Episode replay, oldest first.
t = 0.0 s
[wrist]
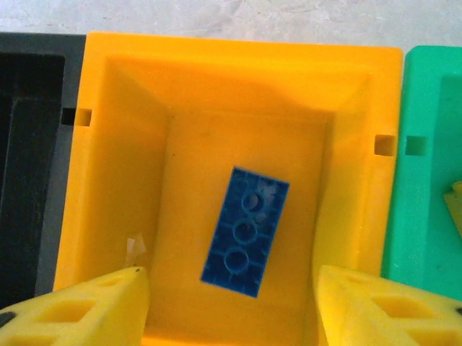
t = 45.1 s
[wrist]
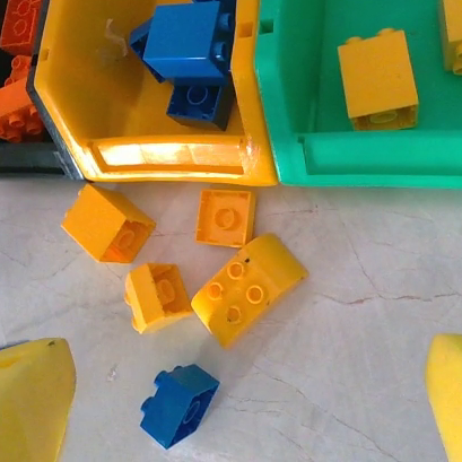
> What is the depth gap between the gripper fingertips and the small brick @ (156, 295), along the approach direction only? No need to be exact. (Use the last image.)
12 centimetres
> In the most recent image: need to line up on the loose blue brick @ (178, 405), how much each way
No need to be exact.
3 centimetres left / 12 centimetres down
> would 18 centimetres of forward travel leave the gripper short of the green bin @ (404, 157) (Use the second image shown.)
no
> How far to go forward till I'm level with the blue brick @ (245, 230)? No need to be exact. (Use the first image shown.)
6 centimetres
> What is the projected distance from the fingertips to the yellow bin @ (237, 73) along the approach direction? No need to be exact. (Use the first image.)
5 centimetres
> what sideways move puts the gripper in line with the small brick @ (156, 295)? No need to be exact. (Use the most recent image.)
5 centimetres left
